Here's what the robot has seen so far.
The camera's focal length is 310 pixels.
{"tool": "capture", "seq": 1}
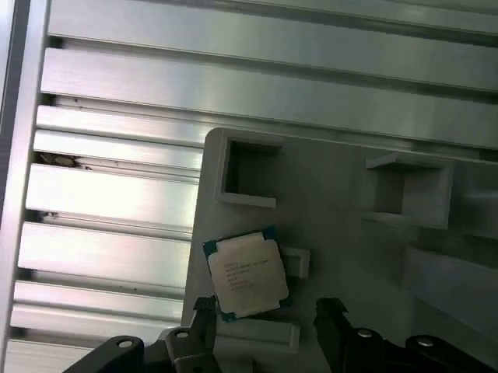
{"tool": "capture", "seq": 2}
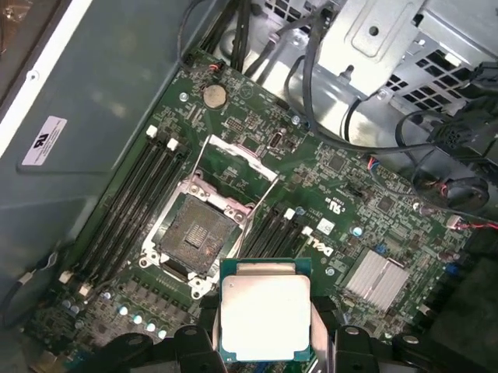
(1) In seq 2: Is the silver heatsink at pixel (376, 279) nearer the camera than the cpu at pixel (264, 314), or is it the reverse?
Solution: Going with the cpu.
